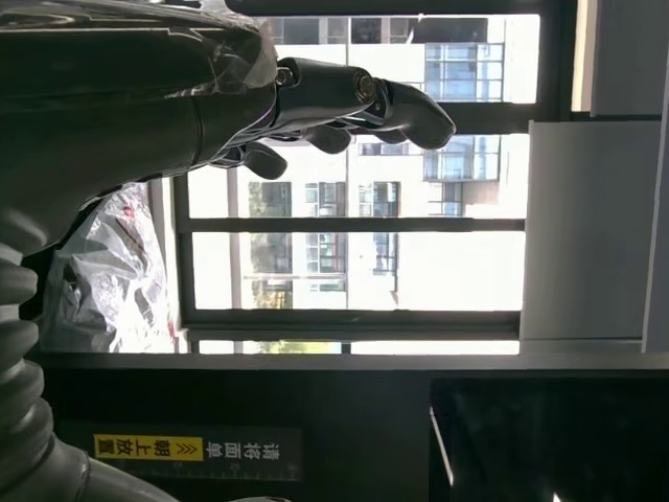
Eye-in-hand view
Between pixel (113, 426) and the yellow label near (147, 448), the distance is 3.5 cm.
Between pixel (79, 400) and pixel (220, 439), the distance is 12.5 cm.
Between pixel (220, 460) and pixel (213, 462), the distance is 0.6 cm.
